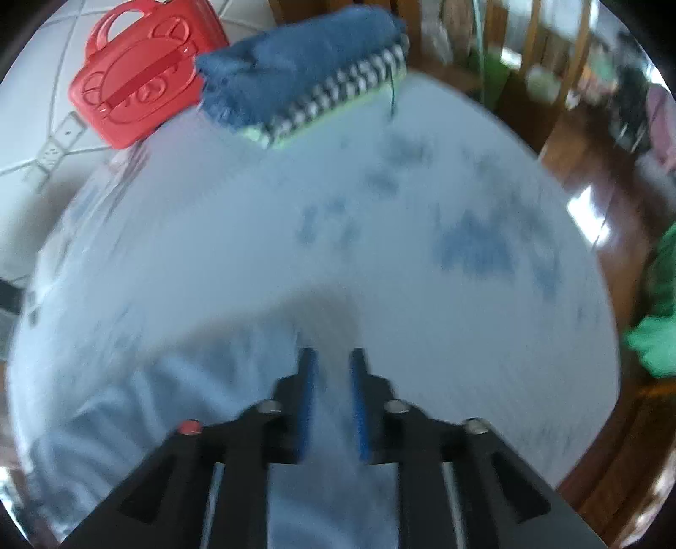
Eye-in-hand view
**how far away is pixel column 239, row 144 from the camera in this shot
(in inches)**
10.6 inches

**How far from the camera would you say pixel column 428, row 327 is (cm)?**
17.4 centimeters

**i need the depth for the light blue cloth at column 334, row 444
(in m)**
0.156 meters

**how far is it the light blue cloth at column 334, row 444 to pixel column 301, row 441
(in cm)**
10.4 centimeters

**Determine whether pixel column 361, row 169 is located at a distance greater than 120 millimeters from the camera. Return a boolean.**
true

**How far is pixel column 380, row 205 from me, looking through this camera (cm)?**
21.1 centimeters

